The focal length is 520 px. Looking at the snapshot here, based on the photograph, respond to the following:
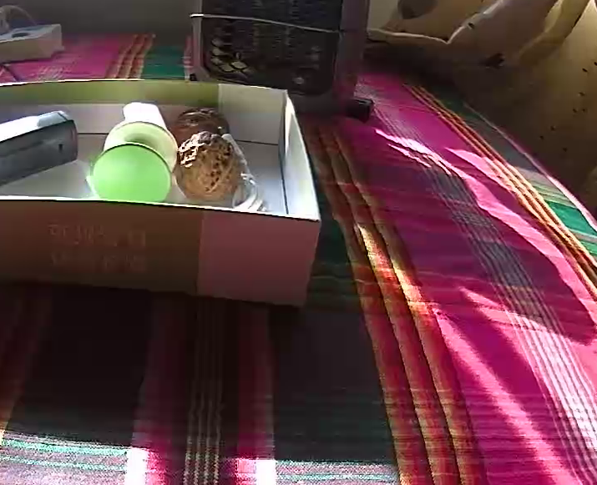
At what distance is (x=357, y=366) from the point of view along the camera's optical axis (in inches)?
6.55

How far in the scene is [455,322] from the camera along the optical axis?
0.646 ft

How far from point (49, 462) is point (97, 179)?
0.12 metres

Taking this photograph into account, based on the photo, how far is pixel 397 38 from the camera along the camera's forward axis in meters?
0.55

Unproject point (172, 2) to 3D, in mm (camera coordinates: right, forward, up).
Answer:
(-137, 608, 321)

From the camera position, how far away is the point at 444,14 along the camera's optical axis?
56.9cm

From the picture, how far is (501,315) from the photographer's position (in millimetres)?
209

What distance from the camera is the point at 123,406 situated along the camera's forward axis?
13.4 cm

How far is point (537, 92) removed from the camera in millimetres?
706

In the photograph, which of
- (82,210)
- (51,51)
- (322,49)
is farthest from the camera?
(51,51)

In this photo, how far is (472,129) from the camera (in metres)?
0.44

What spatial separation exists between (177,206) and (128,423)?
0.223ft

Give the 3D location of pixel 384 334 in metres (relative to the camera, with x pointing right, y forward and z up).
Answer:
(0.031, 0.183, -0.031)

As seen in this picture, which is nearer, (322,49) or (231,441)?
(231,441)

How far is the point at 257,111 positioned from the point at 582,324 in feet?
0.66

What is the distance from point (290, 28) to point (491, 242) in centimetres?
18.1

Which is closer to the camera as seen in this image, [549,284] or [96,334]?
[96,334]

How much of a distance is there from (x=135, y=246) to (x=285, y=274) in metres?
0.05

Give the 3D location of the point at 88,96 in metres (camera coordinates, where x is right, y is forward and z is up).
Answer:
(-0.113, 0.272, 0.089)

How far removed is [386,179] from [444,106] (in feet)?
0.78

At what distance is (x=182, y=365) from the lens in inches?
5.97

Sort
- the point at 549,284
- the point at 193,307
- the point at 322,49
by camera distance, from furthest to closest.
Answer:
1. the point at 322,49
2. the point at 549,284
3. the point at 193,307

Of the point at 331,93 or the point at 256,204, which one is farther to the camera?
the point at 331,93
